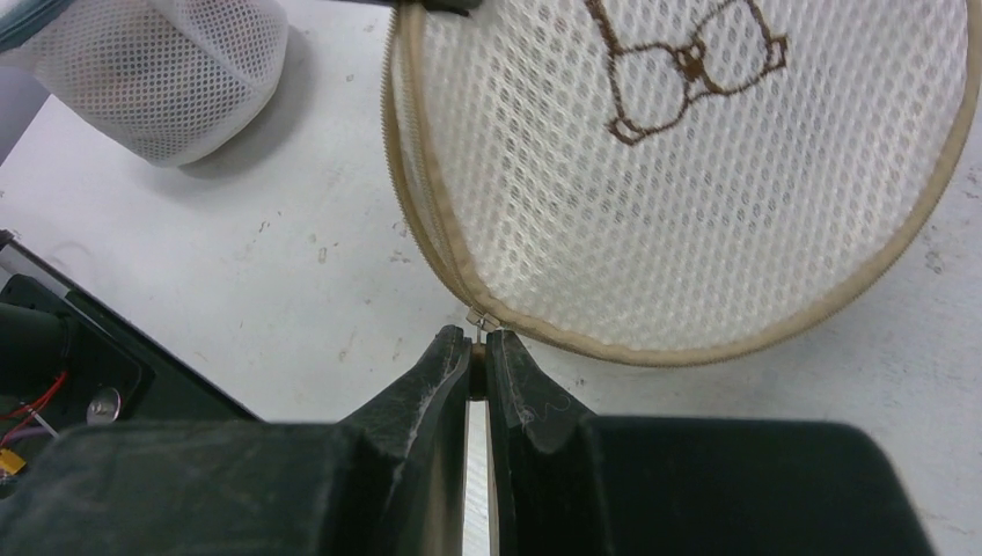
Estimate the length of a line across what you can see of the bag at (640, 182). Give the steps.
Actual span ≈ 15.6 cm
Edge pixels: (394, 182), (946, 182)
Apparent span = 946 − 394 = 552 px
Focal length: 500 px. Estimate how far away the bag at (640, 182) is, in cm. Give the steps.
Distance = focal length × actual span / apparent span = 500 × 15.6 / 552 = 14.1 cm
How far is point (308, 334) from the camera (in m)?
0.322
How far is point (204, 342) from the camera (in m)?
0.349
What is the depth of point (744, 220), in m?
0.145
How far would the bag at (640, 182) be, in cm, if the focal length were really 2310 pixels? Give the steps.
Distance = focal length × actual span / apparent span = 2310 × 15.6 / 552 = 65.3 cm
